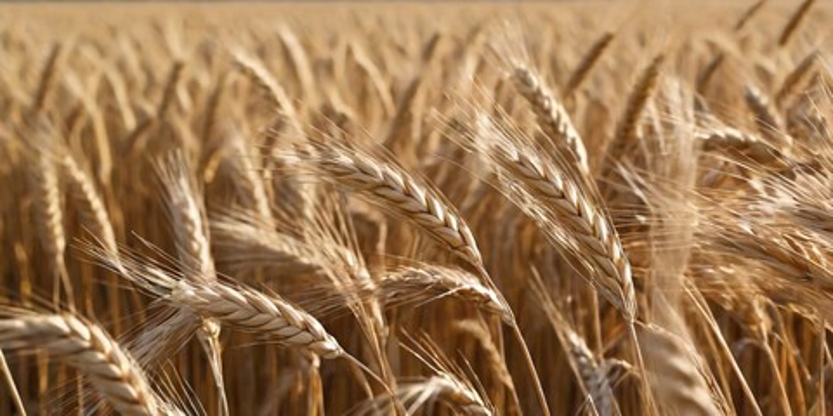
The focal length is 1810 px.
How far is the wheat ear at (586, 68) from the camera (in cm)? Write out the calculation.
Edge pixels: (611, 31), (563, 98)
Actual size: about 5.7 cm
Apparent size = sqrt((611 - 563)^2 + (98 - 31)^2) = 82 px
Distance from the camera = focal length * actual size / apparent size = 1810 * 5.7 / 82 = 125.8 cm
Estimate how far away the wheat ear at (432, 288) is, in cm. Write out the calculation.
Edge pixels: (379, 288), (510, 310)
Actual size: about 6.0 cm
Apparent size = sqrt((510 - 379)^2 + (310 - 288)^2) = 133 px
Distance from the camera = focal length * actual size / apparent size = 1810 * 6.0 / 133 = 81.7 cm
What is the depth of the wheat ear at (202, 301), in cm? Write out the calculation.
Edge pixels: (96, 258), (337, 341)
Actual size: about 10.7 cm
Apparent size = sqrt((337 - 96)^2 + (341 - 258)^2) = 255 px
Distance from the camera = focal length * actual size / apparent size = 1810 * 10.7 / 255 = 75.9 cm
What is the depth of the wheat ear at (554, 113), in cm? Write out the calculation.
Edge pixels: (517, 65), (588, 174)
Actual size: about 7.2 cm
Apparent size = sqrt((588 - 517)^2 + (174 - 65)^2) = 130 px
Distance from the camera = focal length * actual size / apparent size = 1810 * 7.2 / 130 = 100.2 cm
